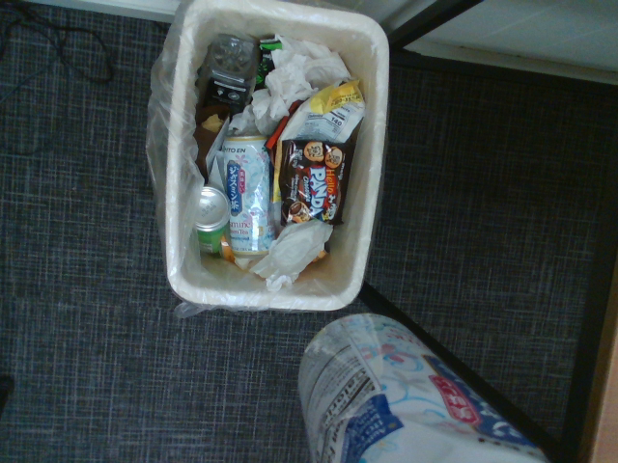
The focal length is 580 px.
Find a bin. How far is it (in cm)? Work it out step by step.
Pixel: (209, 284)
Edge pixels: (147, 150), (381, 160)
Size in the image = sqrt((381 - 147)^2 + (160 - 150)^2) = 234 px
Actual size ≈ 24.9 cm
Depth = focal length * actual size / size in the image = 580 * 24.9 / 234 = 61.7 cm
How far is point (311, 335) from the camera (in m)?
1.069
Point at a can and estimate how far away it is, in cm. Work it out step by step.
Pixel: (247, 159)
Edge pixels: (244, 136), (254, 255)
Size in the image = sqrt((254 - 244)^2 + (255 - 136)^2) = 119 px
Actual size ≈ 14.3 cm
Depth = focal length * actual size / size in the image = 580 * 14.3 / 119 = 69.7 cm
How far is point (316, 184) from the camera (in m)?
0.677
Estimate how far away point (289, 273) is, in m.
0.667
